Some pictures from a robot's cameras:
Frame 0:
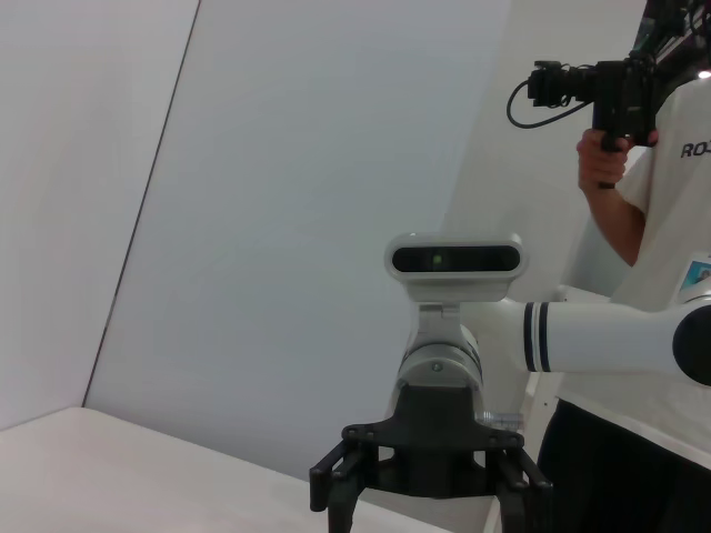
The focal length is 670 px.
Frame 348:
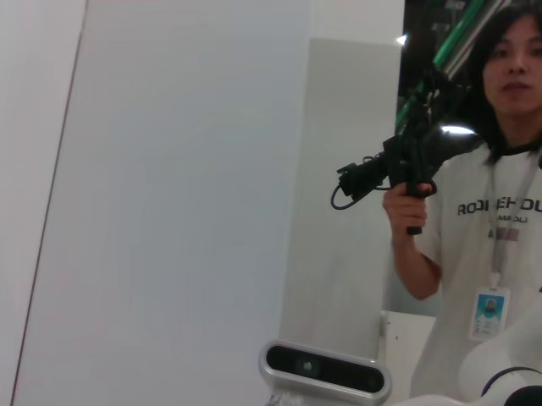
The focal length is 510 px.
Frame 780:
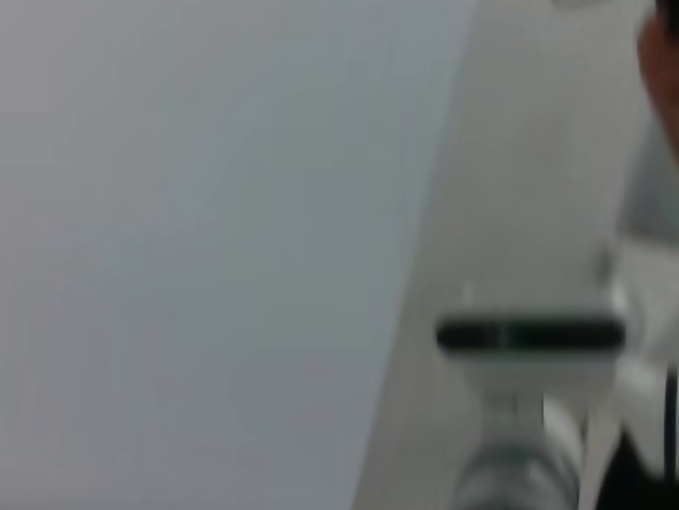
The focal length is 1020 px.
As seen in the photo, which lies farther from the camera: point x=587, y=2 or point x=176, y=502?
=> Point x=587, y=2.
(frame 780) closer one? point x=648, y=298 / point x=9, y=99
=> Point x=9, y=99.
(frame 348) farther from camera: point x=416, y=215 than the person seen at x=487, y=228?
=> No.
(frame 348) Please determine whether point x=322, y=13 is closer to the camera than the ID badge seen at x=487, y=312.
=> No.
